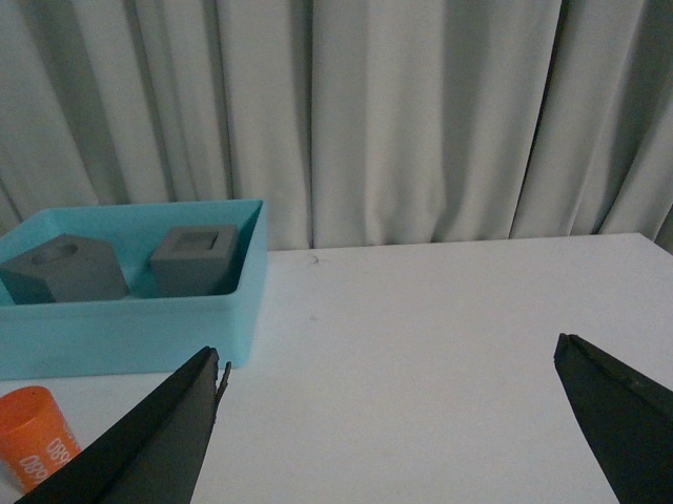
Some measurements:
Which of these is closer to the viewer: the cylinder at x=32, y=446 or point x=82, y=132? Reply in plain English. In this photo, of the cylinder at x=32, y=446 and point x=82, y=132, the one closer to the camera is the cylinder at x=32, y=446.
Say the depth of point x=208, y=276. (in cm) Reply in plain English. Point x=208, y=276 sits 50.9 cm from the camera.
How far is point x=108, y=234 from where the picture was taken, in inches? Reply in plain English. From the lens, point x=108, y=234 is about 24.3 in away.
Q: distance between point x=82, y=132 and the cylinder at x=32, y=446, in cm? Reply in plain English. A string stretched from point x=82, y=132 to the cylinder at x=32, y=446 would measure 42.8 cm.
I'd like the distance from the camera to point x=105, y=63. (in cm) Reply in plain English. The distance between the lens and point x=105, y=63 is 50.1 cm.
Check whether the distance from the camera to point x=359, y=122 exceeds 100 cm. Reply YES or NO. NO
